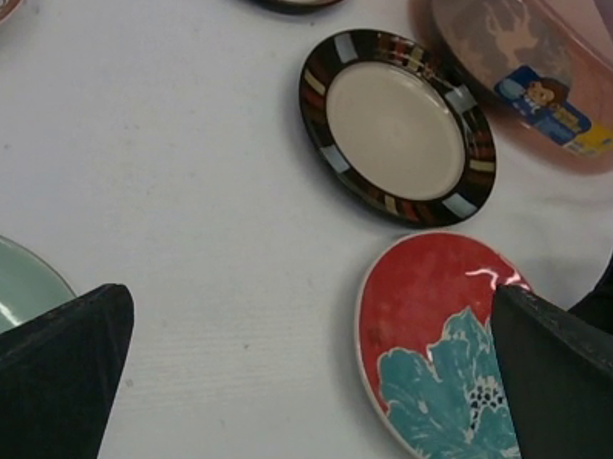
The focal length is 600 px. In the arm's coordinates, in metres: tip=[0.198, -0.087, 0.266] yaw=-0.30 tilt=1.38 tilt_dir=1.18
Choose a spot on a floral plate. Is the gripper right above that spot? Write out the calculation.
Floral plate: at (430, 371)
Going straight down, the gripper lands at: (128, 441)
Gap right in the picture ~ 0.225 m
Gap up in the picture ~ 0.065 m
Picture right, in the arm's axes = (cos(yaw), sin(yaw)) = (cos(-0.30), sin(-0.30)) = (0.955, -0.296)
Picture up, in the arm's axes = (-sin(yaw), cos(yaw)) = (0.296, 0.955)
Move = gap right * picture right + gap up * picture up = 0.225 * (0.955, -0.296) + 0.065 * (0.296, 0.955) = (0.234, -0.005) m
Goal = tip + move = (0.198, -0.087) + (0.234, -0.005) = (0.432, -0.092) m
Length of the move = sqrt(0.234**2 + (-0.005)**2) = 0.234 m
Lined up (within 0.02 m)? 0.234 >= 0.02, so no
